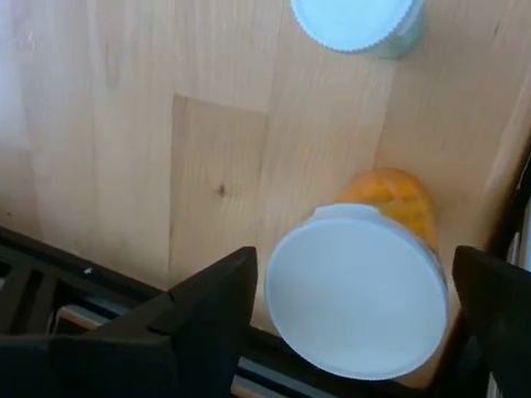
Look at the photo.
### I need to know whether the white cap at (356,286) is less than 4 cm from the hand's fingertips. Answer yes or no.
yes

